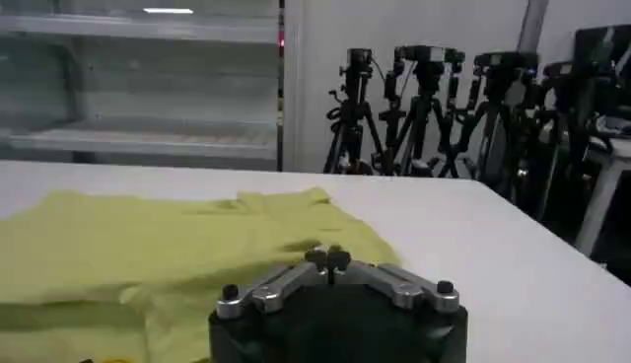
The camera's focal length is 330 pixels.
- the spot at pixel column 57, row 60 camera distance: 1.30 meters.
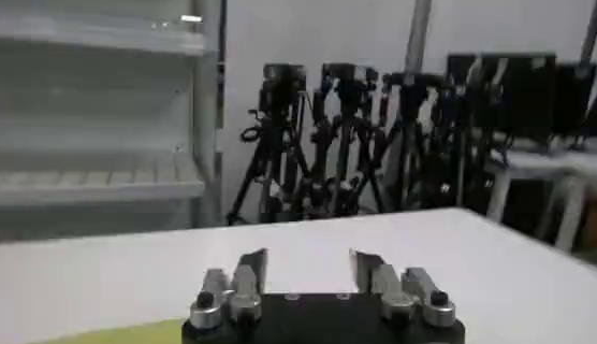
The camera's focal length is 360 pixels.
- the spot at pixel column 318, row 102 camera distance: 1.15 meters.
